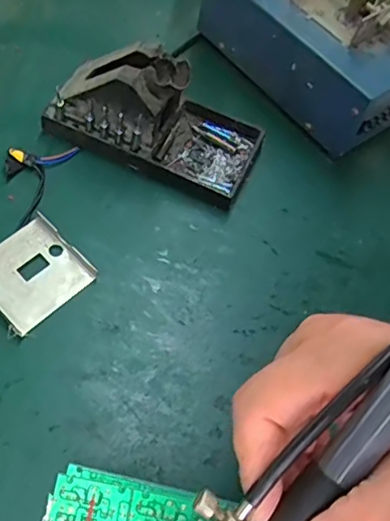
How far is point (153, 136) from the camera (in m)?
0.386
